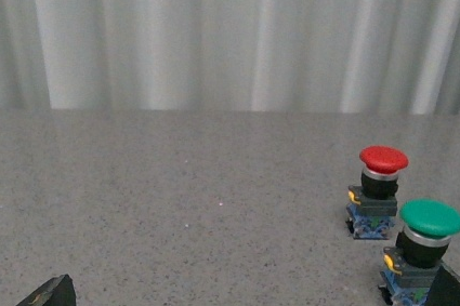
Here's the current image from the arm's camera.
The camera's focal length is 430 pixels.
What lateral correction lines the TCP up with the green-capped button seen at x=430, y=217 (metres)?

0.136 m to the right

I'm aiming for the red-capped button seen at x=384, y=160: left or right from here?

Right

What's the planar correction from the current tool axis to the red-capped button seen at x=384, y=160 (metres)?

0.137 m to the right; 0.081 m down

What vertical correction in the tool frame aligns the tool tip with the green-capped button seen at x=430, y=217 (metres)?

0.081 m down

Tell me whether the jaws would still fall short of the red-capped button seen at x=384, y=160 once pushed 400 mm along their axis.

No

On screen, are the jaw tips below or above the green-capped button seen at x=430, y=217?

Below

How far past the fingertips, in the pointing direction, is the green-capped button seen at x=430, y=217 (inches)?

About 6.0 in

